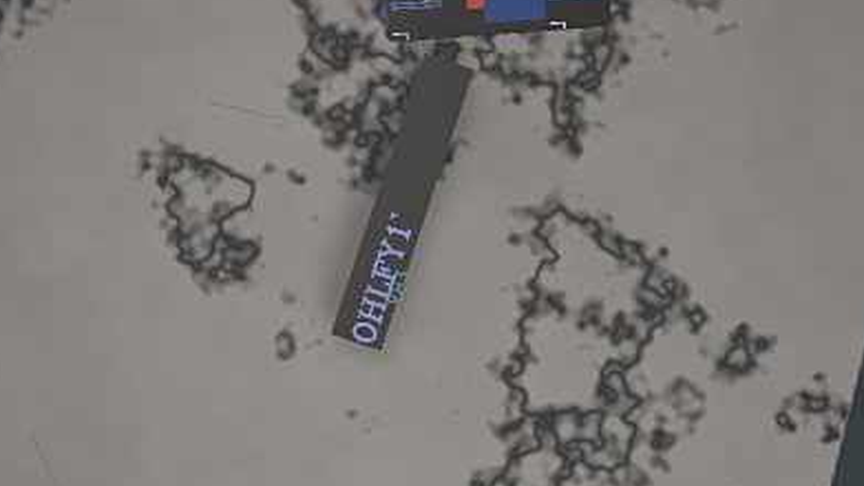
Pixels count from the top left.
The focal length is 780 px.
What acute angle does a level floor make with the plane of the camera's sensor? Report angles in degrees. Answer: 6 degrees.
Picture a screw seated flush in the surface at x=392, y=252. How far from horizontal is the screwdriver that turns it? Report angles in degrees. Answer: 90 degrees.
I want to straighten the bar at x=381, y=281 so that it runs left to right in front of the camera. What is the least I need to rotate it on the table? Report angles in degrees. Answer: 72 degrees.
